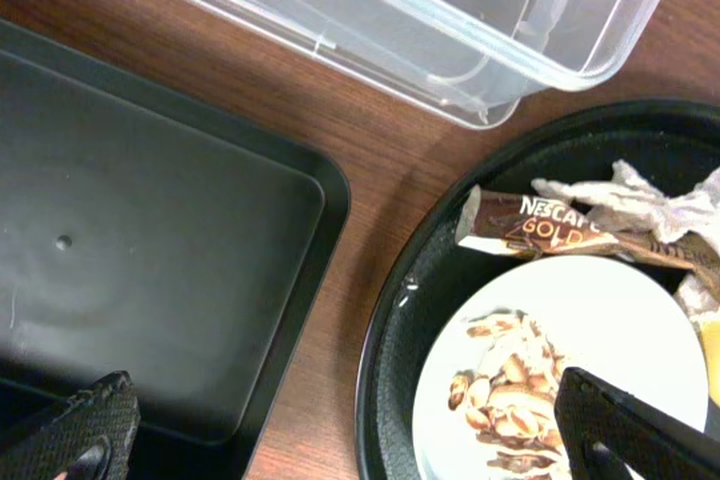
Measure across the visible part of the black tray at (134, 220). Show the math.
Physical span ~ 19.2 cm
Edges: (12, 422), (146, 81)
Span in pixels = sqrt((146 - 12)**2 + (422 - 81)**2) = 366 px
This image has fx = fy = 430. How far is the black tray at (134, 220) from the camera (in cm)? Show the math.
Distance from the camera = focal length * physical span / span in pixels = 430 * 19.2 / 366 = 22.6 cm
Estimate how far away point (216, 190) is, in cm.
24.3
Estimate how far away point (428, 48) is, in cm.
23.8
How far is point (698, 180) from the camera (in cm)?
28.1
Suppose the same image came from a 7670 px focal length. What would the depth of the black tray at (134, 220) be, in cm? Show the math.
Distance from the camera = focal length * physical span / span in pixels = 7670 * 19.2 / 366 = 402.4 cm
